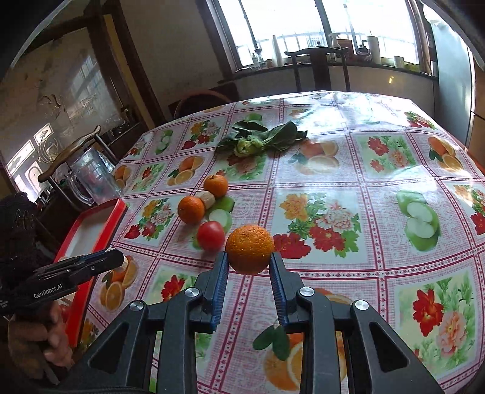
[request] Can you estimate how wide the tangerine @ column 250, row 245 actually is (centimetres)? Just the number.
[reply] 3.2
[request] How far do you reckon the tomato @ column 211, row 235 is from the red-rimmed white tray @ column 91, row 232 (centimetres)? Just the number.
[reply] 34.6
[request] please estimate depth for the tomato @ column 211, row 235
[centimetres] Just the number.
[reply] 18.6
